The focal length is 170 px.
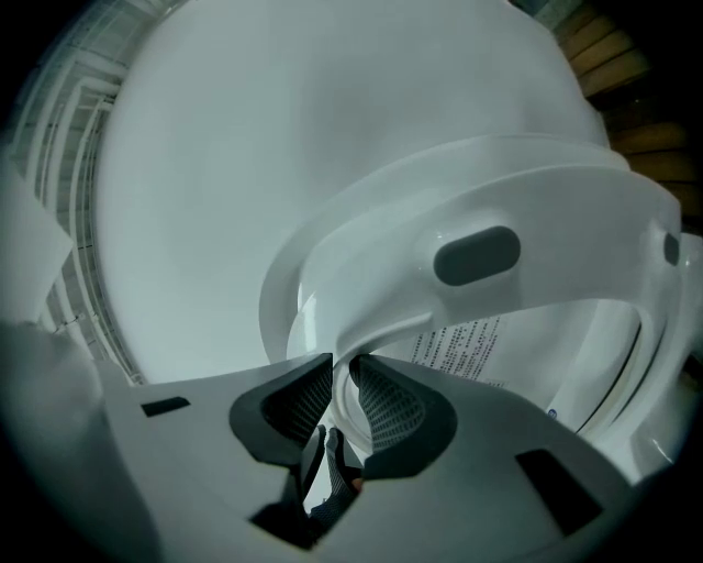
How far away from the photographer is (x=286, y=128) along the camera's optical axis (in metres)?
0.182

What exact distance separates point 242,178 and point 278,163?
0.068 metres

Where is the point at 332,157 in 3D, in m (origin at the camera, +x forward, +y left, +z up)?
(0.189, 0.021, 0.156)

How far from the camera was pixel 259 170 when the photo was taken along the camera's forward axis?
205 millimetres

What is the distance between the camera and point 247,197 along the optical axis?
8.60 inches

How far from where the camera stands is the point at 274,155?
19.6 centimetres

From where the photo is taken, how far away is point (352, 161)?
18.7cm

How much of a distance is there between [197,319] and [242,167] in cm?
35.4

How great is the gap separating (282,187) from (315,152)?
6.6cm

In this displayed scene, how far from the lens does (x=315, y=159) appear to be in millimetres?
192

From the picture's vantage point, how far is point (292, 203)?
21.3cm

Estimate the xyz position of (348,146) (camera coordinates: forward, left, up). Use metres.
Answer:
(0.182, -0.001, 0.169)

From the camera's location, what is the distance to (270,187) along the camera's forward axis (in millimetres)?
210

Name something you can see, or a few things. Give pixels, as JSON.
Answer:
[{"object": "seat", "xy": [494, 203]}]
